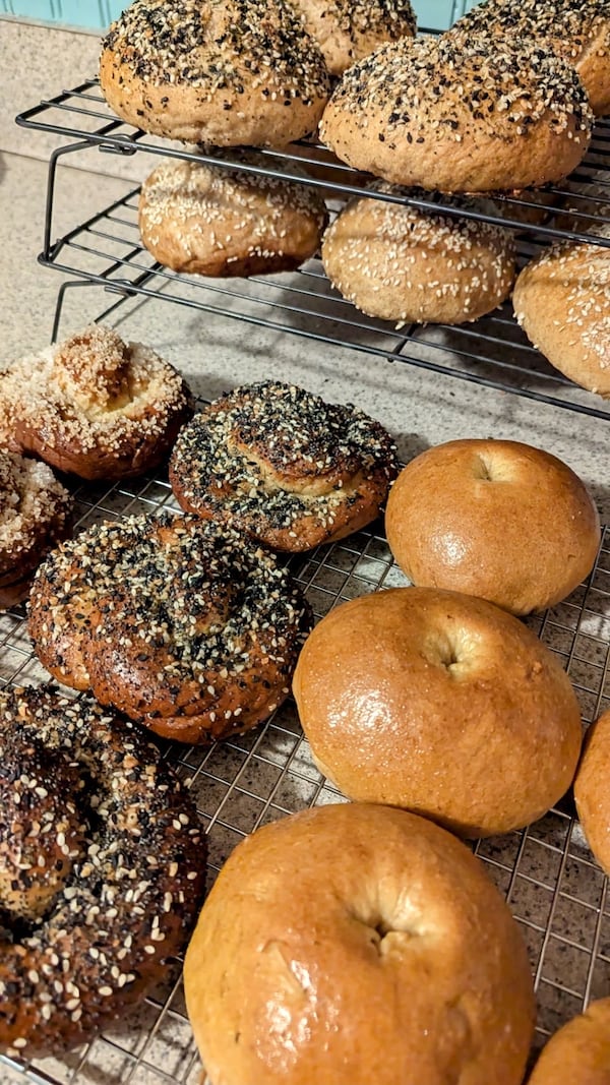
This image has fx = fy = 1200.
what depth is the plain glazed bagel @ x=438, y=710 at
41.5 cm
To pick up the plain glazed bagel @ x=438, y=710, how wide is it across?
10.5 cm
